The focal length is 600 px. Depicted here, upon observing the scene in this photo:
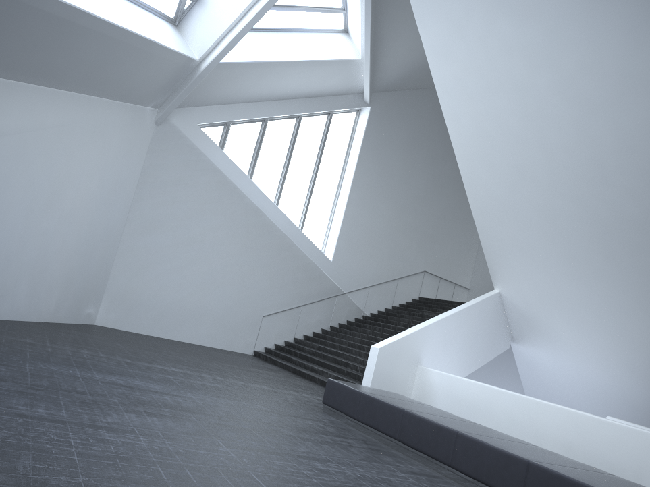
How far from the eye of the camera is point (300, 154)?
810 inches

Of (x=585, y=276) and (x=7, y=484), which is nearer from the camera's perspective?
(x=7, y=484)

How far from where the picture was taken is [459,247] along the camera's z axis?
26116 millimetres

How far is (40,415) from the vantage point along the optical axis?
538 cm

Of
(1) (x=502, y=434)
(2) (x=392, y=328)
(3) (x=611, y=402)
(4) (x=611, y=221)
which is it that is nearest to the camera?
(1) (x=502, y=434)

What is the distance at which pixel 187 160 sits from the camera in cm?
1704

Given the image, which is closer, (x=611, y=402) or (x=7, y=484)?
(x=7, y=484)

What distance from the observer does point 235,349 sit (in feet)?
60.9

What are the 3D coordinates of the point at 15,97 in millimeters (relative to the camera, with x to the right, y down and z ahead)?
(-5520, -2604, 10666)

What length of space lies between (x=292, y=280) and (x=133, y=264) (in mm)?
5586

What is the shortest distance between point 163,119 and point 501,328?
37.8 feet

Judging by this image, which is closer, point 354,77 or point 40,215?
point 40,215

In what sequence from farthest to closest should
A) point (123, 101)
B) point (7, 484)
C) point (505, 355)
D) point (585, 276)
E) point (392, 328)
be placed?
point (505, 355)
point (392, 328)
point (123, 101)
point (585, 276)
point (7, 484)

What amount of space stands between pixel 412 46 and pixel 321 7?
156 inches

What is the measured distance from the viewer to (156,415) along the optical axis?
6.59 metres

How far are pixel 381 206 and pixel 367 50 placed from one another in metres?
6.53

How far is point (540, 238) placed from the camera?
46.0 ft

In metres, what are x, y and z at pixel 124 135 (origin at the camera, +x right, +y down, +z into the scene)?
(-4.93, -2.65, 14.71)

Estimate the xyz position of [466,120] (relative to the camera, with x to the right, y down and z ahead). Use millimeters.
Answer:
(3259, -2846, 13823)

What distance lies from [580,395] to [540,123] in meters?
9.21

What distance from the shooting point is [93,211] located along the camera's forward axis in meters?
14.1

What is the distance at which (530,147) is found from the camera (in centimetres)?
1231

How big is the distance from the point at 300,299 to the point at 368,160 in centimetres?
579
